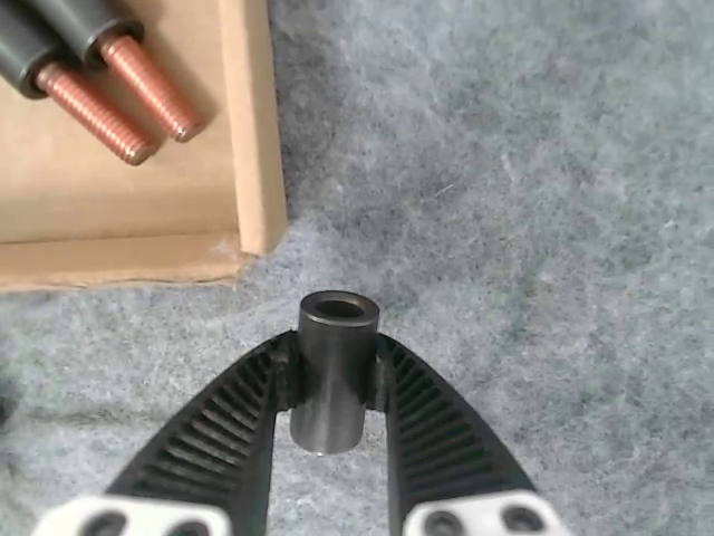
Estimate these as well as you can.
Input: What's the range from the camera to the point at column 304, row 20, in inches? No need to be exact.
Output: 5 in
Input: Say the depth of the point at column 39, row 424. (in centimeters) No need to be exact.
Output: 16 cm
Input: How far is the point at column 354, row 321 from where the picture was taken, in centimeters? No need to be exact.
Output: 12 cm
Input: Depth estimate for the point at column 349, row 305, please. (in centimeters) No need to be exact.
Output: 13 cm
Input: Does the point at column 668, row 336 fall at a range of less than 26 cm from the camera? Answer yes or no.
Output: yes
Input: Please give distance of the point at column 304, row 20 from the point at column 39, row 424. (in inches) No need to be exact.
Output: 6 in
